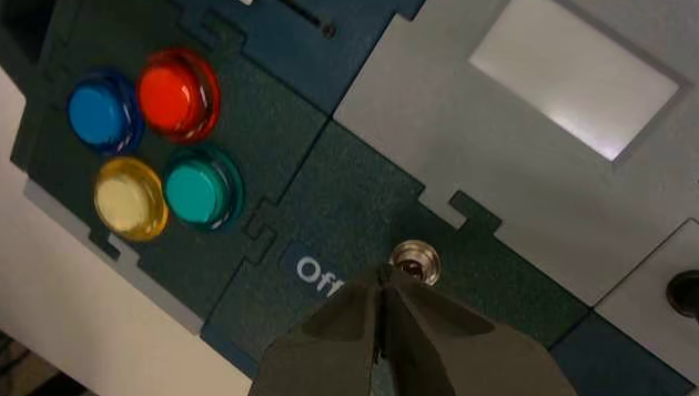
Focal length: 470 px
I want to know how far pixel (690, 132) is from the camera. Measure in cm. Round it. 12 cm.
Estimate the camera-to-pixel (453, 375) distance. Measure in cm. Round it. 7 cm.
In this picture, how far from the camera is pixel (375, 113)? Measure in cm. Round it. 15 cm.
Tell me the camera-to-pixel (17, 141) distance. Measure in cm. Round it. 20 cm.
